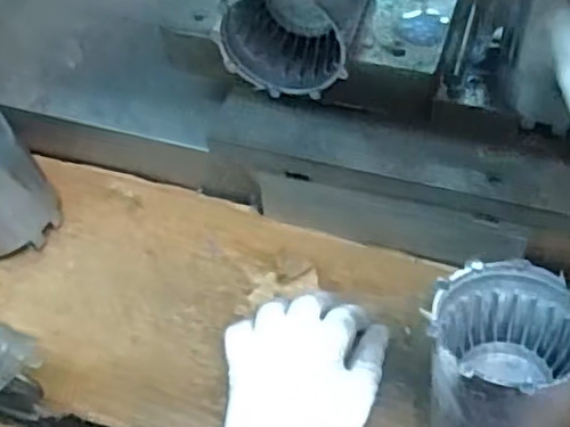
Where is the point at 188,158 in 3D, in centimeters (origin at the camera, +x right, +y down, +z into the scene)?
(-8.3, -4.8, 63.1)

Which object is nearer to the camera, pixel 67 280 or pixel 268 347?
pixel 268 347

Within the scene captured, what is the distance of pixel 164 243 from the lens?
23.82 inches

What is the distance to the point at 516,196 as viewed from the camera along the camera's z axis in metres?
0.499

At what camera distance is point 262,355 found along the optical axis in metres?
0.497

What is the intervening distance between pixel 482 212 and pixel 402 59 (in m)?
0.124

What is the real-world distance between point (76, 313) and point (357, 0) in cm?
31.8

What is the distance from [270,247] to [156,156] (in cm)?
13.8

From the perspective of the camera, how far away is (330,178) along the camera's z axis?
0.542 m

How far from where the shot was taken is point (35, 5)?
0.739m

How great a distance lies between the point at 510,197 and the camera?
50.0 centimetres

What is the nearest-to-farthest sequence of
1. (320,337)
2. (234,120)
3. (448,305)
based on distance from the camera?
1. (448,305)
2. (320,337)
3. (234,120)

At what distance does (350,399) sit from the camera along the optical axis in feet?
1.568

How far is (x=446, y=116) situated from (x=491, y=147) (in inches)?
1.58

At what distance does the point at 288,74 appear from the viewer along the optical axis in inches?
21.50

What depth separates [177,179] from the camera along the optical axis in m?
0.639

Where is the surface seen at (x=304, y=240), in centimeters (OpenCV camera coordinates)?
(1.7, 2.2, 58.8)

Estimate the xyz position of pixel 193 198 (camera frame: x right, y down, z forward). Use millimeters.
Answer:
(-78, -13, 628)

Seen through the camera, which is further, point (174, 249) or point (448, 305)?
point (174, 249)

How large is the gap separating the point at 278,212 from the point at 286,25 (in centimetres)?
15.3

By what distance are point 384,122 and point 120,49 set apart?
0.276m

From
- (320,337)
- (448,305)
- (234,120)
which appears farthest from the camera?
(234,120)

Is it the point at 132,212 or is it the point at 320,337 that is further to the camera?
the point at 132,212
